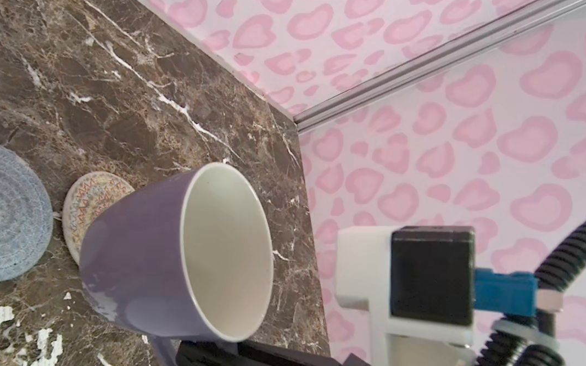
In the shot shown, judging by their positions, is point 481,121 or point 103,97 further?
point 481,121

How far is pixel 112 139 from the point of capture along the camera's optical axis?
1.216ft

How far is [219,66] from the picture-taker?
2.079 feet

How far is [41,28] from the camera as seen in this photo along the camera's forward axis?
329 mm

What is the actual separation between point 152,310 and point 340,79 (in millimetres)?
738

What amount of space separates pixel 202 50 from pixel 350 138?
407mm

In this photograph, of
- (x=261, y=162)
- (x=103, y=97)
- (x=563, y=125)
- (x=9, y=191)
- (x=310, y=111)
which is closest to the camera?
(x=9, y=191)

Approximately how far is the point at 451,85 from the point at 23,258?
31.16 inches

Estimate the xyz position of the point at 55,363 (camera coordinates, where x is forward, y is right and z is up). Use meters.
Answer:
(0.246, -0.189, -0.136)

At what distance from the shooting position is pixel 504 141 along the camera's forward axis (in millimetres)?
776

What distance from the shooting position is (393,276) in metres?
0.151

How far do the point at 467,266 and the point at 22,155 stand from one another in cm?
31.8

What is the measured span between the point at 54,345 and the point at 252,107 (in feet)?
1.720

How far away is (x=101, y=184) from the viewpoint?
331mm

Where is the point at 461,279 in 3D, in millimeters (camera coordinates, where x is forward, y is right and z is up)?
(145, 55, -32)

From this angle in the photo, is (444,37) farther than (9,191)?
Yes

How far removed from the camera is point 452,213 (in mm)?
781

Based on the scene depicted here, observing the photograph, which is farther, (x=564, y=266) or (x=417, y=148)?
(x=417, y=148)

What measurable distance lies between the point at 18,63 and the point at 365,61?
2.103 feet

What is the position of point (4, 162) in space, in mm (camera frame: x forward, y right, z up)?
(251, -230, 19)

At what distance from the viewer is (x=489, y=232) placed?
75.3cm

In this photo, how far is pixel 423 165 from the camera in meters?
0.822

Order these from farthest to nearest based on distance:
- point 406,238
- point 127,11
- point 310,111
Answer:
point 310,111, point 127,11, point 406,238
